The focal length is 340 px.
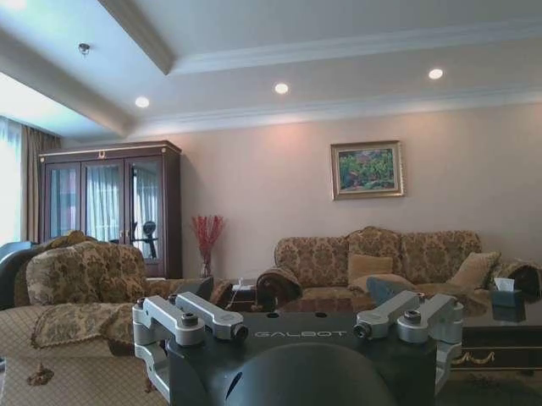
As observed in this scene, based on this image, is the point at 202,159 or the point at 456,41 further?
the point at 202,159

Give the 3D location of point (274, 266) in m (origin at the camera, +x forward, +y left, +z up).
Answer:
(3.699, -0.029, -0.650)

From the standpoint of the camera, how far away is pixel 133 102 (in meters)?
3.630

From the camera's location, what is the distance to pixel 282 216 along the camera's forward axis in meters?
3.789

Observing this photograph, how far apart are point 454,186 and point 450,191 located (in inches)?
2.85

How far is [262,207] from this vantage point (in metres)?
3.826

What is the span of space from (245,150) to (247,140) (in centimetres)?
11.5

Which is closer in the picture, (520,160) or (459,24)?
(459,24)

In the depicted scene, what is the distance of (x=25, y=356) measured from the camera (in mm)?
1445

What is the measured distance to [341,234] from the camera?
12.114ft

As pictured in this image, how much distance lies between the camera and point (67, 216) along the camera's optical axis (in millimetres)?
3714

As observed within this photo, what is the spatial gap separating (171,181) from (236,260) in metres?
1.144

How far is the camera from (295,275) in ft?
11.043

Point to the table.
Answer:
[495, 334]

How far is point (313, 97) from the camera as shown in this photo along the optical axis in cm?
371.1

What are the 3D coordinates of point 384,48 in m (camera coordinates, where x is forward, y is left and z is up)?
(2.810, -0.948, 1.348)

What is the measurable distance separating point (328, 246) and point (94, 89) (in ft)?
9.232

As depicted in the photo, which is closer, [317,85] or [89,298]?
[89,298]
